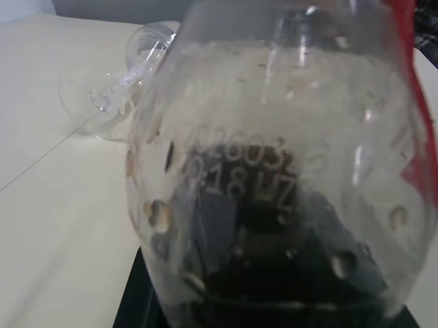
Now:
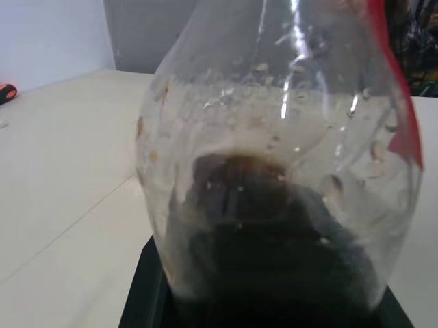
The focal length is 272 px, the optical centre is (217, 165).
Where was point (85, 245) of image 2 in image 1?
[19, 210]
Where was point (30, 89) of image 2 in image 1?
out of view
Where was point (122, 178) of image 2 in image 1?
[62, 135]
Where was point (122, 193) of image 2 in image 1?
[63, 151]
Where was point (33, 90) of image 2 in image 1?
out of view
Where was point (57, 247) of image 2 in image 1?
out of view
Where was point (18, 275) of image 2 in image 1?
out of view
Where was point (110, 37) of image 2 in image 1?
out of view
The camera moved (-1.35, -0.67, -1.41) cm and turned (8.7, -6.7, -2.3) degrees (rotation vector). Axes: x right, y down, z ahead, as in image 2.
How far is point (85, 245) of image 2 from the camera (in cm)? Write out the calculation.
In image 1: (19, 210)
Lens distortion: small
With the camera's turn undone = (19, 210) rotated by (-8.7, 6.7, 2.3) degrees = (56, 242)
Disparity in x = 56 − 85 = -29 px
Pixels from centre = 56 − 217 = -161 px
Depth = (focal length × move right − pixels from centre × move ahead) / disparity = (272 × (-1.35) − (-161) × (-1.41)) / (-29) = (-367.2 − 227.01) / (-29) = -594.21 / (-29) = 20.5 cm
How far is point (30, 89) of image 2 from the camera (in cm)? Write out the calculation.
In image 1: out of view, so can't triangulate
Depth ≈ 55.7 cm
